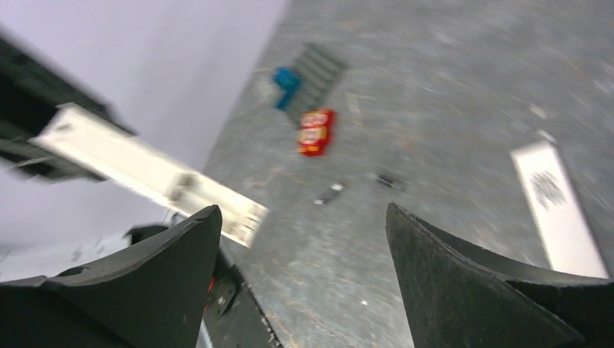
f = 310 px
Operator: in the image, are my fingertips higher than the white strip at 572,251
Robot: yes
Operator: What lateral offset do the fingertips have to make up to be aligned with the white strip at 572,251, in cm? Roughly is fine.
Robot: right: 20 centimetres
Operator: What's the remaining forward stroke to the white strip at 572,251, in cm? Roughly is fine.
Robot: 2 centimetres
